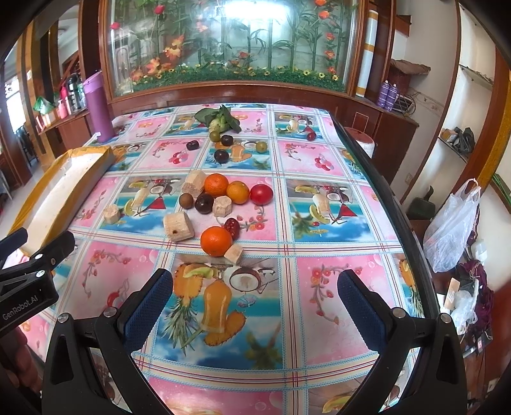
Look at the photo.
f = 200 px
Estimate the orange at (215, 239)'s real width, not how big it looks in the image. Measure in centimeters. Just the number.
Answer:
3.3
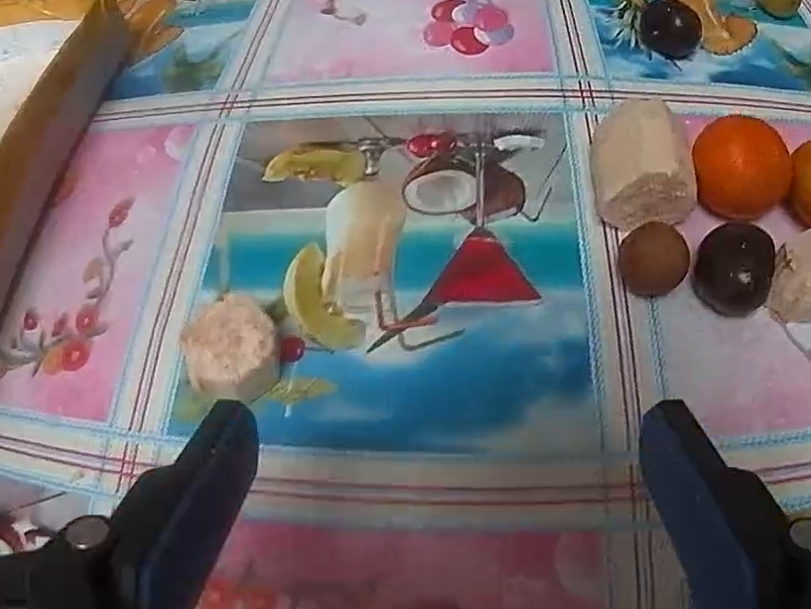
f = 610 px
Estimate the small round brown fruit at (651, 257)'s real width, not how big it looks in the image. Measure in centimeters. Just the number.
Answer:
2.2
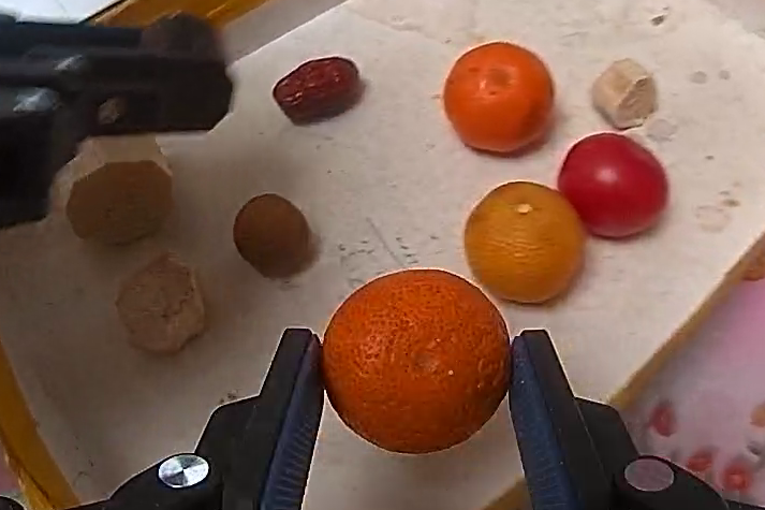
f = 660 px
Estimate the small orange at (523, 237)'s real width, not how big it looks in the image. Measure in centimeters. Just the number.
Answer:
3.2
